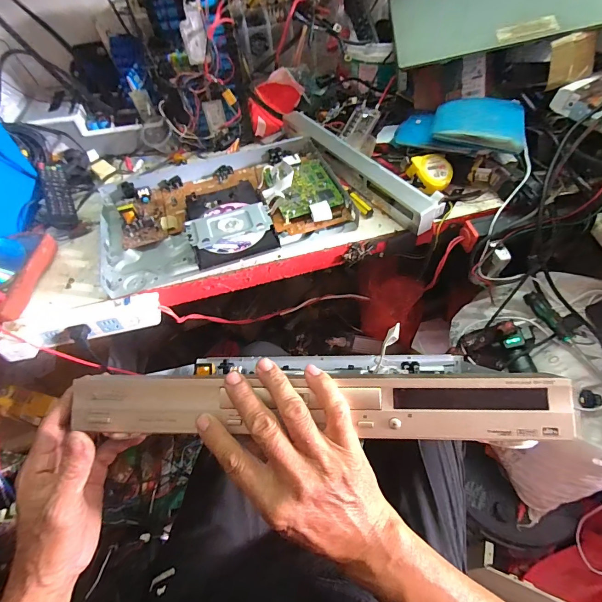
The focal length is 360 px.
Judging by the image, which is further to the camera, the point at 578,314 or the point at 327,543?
the point at 578,314

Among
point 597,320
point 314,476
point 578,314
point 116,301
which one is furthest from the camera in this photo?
point 597,320

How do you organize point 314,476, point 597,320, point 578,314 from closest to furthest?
1. point 314,476
2. point 578,314
3. point 597,320

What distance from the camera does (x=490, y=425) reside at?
0.907 ft

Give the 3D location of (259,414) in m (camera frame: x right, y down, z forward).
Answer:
(-0.031, 0.087, 0.273)

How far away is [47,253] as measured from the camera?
600 mm

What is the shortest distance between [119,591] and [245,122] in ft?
3.08

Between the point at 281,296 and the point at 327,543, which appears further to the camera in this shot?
the point at 281,296

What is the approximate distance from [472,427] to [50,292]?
2.022ft

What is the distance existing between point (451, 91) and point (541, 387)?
620 millimetres

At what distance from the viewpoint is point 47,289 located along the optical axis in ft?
1.91

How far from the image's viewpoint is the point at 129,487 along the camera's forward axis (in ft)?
2.55

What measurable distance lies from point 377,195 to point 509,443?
45.7 cm

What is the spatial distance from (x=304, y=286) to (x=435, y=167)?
1.365ft

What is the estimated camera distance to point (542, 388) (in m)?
0.27

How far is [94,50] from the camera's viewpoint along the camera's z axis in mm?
749

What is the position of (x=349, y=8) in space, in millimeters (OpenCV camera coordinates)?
(103, -613, 751)

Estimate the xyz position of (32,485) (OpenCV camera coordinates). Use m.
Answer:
(-0.234, 0.161, 0.312)

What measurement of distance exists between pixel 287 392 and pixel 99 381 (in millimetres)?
182

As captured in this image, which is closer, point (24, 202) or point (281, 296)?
point (24, 202)

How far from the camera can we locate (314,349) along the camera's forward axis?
35.07 inches

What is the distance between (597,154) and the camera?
2.002ft

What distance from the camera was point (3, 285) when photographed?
530 millimetres
